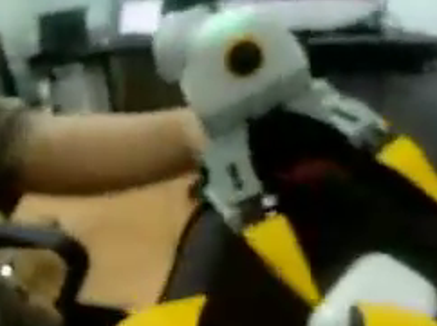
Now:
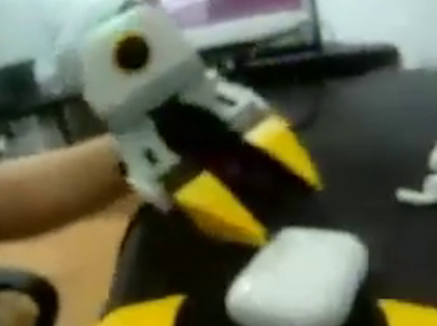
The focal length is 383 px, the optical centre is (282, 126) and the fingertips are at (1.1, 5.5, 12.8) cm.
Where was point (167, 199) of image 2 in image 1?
[238, 225]
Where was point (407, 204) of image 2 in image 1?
out of view
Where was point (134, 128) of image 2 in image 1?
[227, 134]
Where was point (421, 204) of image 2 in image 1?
out of view
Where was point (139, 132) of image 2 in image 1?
[230, 139]
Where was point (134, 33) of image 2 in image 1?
[249, 38]
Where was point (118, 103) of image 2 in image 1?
[219, 105]
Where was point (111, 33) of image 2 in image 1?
[226, 35]
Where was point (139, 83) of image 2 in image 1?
[246, 88]
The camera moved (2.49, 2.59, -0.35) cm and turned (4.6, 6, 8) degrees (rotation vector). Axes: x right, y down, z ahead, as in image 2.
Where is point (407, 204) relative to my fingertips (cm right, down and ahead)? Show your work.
Match in image 1: out of view, so can't triangulate
Depth ~ 20.5 cm
Right of the camera ~ 7.1 cm
Down from the camera ~ 4.4 cm
From the fingertips = (right, down, depth) - fingertips = (7.1, 4.4, 20.5) - (1.1, 5.5, 12.8) = (6.0, -1.1, 7.7) cm
Would the fingertips close on that exact spot? no
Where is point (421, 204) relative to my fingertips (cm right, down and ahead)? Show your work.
Match in image 1: out of view, so can't triangulate
Depth ~ 20.1 cm
Right of the camera ~ 7.8 cm
Down from the camera ~ 4.4 cm
From the fingertips = (right, down, depth) - fingertips = (7.8, 4.4, 20.1) - (1.1, 5.5, 12.8) = (6.7, -1.1, 7.3) cm
Would the fingertips close on that exact spot? no
